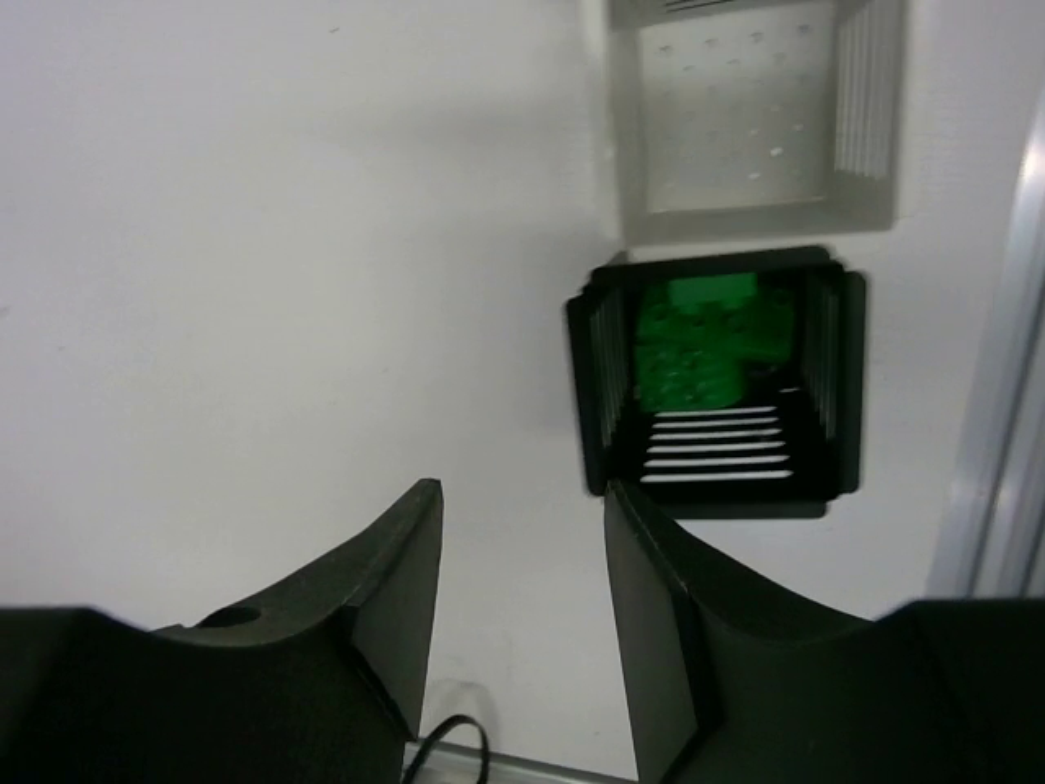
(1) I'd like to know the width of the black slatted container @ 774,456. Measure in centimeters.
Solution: The black slatted container @ 774,456: about 8.5 cm.
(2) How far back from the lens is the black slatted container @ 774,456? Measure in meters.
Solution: Roughly 0.232 m from the viewpoint.
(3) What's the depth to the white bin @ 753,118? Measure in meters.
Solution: 0.259 m from the camera.
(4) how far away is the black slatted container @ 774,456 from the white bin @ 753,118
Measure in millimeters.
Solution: Around 137 mm, point to point.
